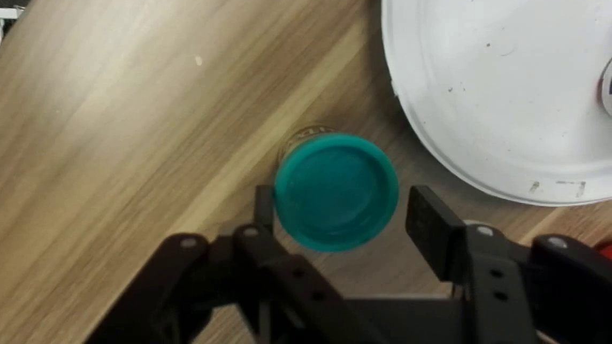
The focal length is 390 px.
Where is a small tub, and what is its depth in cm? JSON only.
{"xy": [336, 191], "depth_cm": 16.2}
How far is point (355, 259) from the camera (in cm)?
23.1
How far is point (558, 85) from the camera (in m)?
0.206
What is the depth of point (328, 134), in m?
0.154
